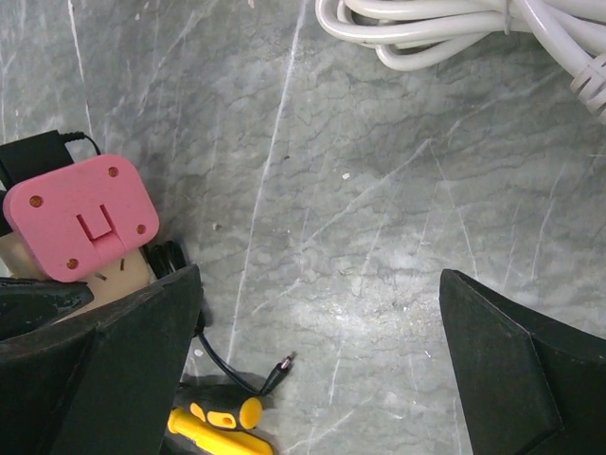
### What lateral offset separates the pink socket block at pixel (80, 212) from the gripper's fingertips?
Roughly 13.2 centimetres to the left for the pink socket block at pixel (80, 212).

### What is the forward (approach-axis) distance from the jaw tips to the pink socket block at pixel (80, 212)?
6.3 centimetres in the pointing direction.

